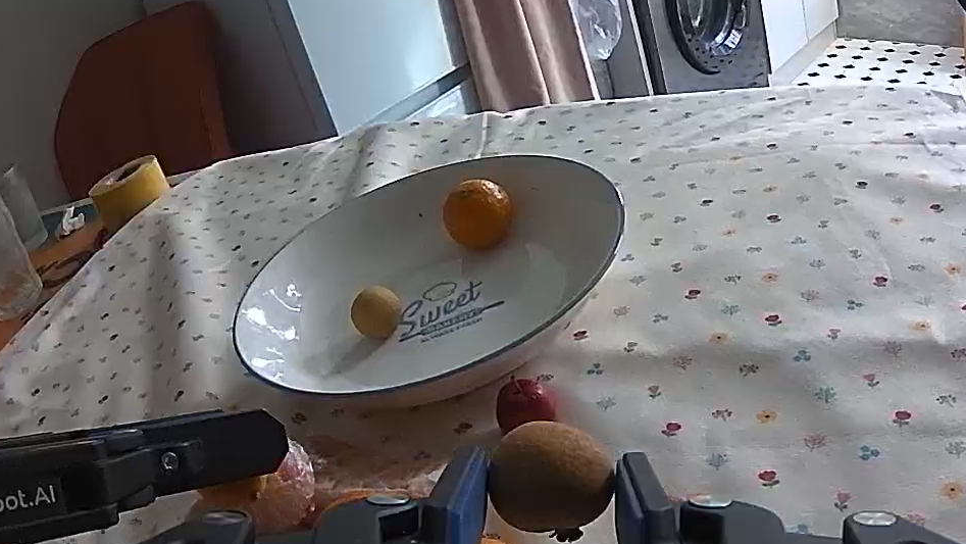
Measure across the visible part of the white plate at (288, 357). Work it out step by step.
True size ≈ 19.6 cm
Opposite edges: (237, 350), (624, 221)
Apparent size = √((624 - 237)² + (350 - 221)²) = 408 px
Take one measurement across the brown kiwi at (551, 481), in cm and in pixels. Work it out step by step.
True size ≈ 2.0 cm
Opposite edges: (548, 533), (555, 422)
Apparent size = √((555 - 548)² + (533 - 422)²) = 111 px
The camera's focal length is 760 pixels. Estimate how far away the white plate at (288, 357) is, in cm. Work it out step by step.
Distance from the camera = focal length · true size / apparent size = 760 · 19.6 / 408 = 36.5 cm
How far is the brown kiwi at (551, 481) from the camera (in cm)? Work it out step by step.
Distance from the camera = focal length · true size / apparent size = 760 · 2.0 / 111 = 13.7 cm
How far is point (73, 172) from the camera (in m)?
1.255
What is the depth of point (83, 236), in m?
0.702
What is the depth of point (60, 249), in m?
0.690
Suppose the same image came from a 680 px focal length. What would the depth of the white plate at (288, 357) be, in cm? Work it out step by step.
Distance from the camera = focal length · true size / apparent size = 680 · 19.6 / 408 = 32.7 cm
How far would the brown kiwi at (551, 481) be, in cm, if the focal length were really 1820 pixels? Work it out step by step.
Distance from the camera = focal length · true size / apparent size = 1820 · 2.0 / 111 = 32.8 cm
